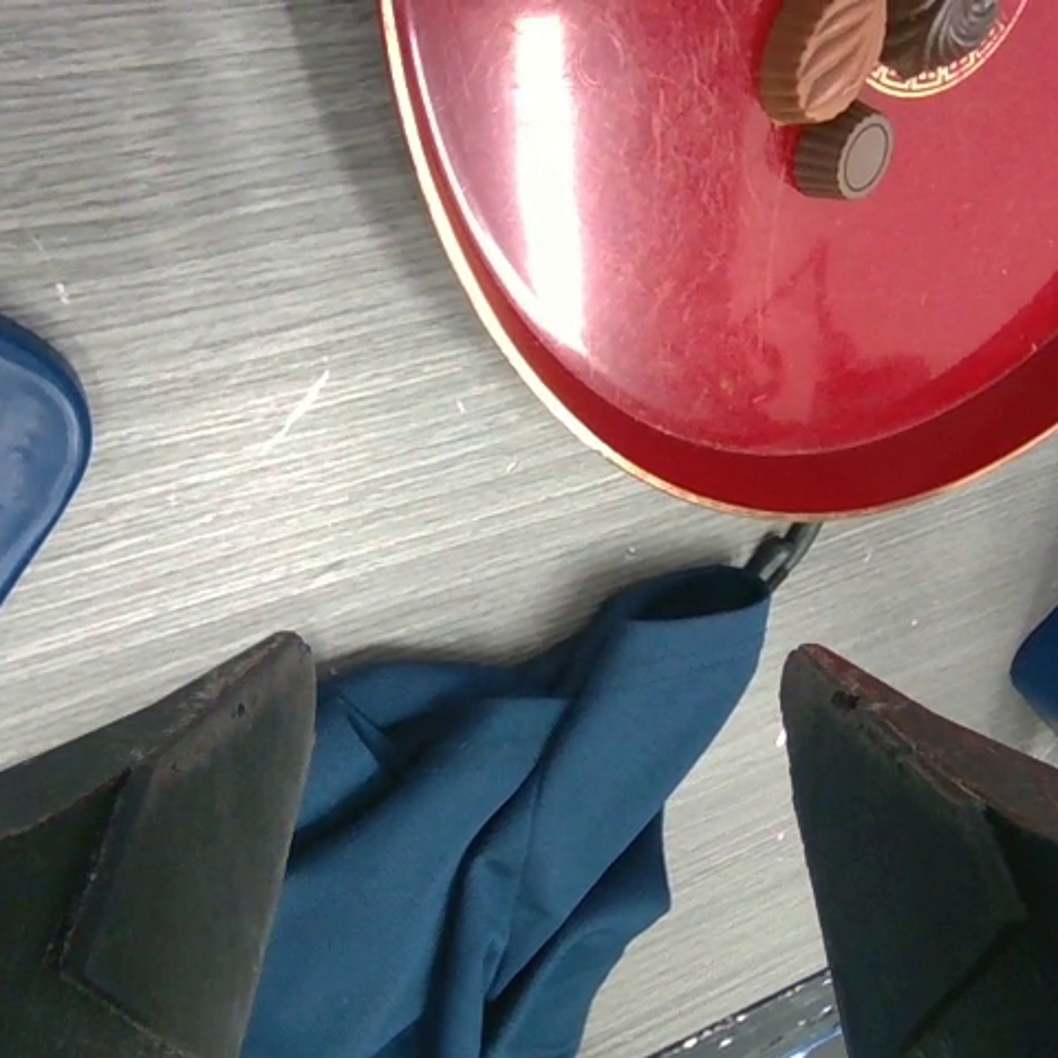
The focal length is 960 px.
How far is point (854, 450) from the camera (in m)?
0.308
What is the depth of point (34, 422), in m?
0.196
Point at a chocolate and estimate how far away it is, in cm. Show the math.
Position in the image: (810, 82)
Opposite edges: (763, 61), (878, 61)
Span in pixels = 878 - 763 = 115 px
Real span: about 2.7 cm
Depth = focal length * real span / span in pixels = 960 * 2.7 / 115 = 22.5 cm
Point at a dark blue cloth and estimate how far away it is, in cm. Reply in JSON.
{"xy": [472, 893], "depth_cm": 29.4}
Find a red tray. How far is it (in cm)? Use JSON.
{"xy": [810, 353], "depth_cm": 28.5}
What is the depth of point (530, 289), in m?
0.237
